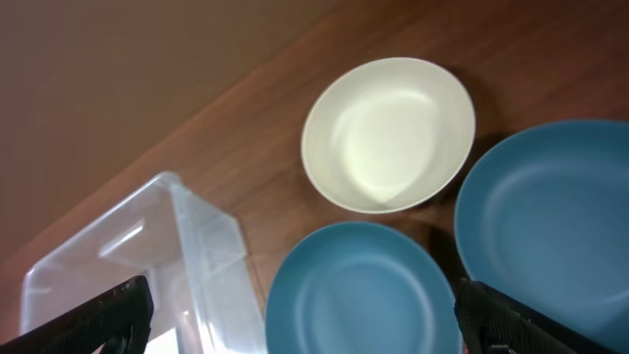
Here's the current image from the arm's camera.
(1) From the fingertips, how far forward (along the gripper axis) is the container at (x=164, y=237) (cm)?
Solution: 30.8 centimeters
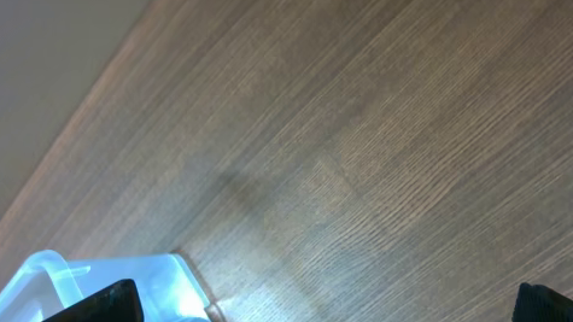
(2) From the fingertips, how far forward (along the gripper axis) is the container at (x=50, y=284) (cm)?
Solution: 16.9 centimeters
